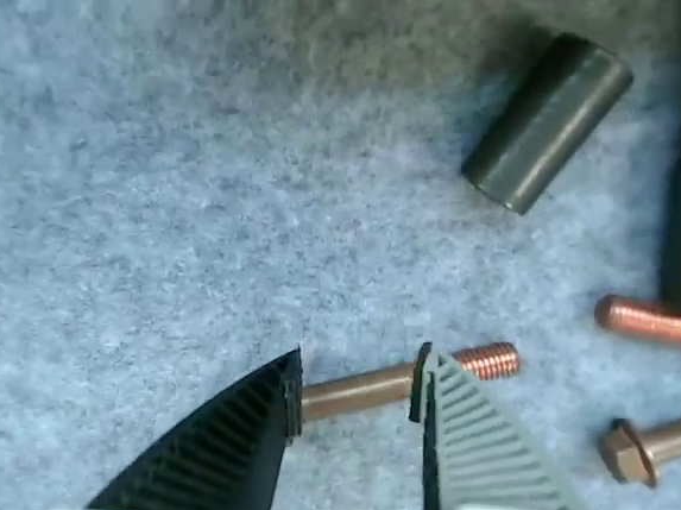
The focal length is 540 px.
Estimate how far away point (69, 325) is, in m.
0.142
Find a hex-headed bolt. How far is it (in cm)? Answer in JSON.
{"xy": [649, 446], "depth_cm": 14.7}
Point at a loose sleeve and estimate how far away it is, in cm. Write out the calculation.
Pixel: (548, 121)
Edges: (512, 95), (578, 148)
Apparent size = sqrt((578 - 512)**2 + (148 - 95)**2) = 85 px
True size ~ 1.7 cm
Distance = focal length * true size / apparent size = 540 * 1.7 / 85 = 10.8 cm
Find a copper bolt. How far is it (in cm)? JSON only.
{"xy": [358, 389], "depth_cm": 14.5}
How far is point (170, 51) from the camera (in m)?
0.110
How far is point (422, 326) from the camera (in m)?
0.141
